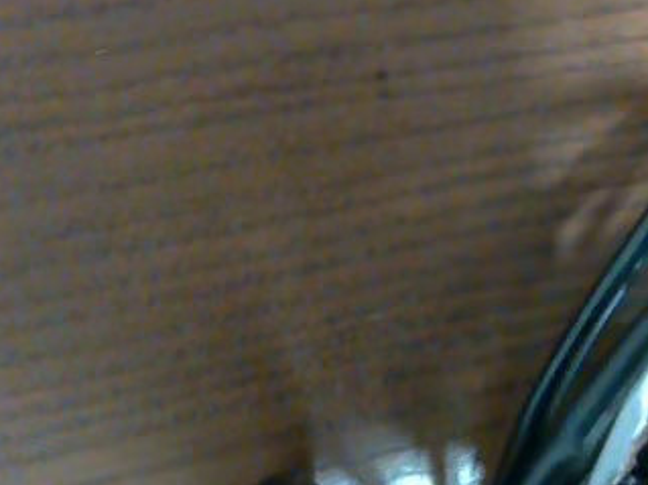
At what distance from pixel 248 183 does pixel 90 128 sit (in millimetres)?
20

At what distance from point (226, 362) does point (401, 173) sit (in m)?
0.035

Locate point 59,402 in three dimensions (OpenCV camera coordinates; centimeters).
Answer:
(-3.4, 2.1, 9.5)

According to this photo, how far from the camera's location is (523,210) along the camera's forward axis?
9.0 cm

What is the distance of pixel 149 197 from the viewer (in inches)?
3.54

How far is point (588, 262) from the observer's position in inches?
3.60

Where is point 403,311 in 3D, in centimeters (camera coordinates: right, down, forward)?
(1.1, 1.0, 9.3)

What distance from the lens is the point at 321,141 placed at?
0.089 metres

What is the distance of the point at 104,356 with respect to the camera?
0.093 m

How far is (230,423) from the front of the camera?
9.5 cm

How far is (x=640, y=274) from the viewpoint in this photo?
92mm

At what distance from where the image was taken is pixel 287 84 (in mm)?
87

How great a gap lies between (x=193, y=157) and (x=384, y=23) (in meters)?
0.030

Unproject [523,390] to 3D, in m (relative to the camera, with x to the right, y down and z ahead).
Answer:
(0.030, 0.022, 0.095)

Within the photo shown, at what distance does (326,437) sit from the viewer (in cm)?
9.6

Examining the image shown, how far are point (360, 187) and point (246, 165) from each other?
15 millimetres

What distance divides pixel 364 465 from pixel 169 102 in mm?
56
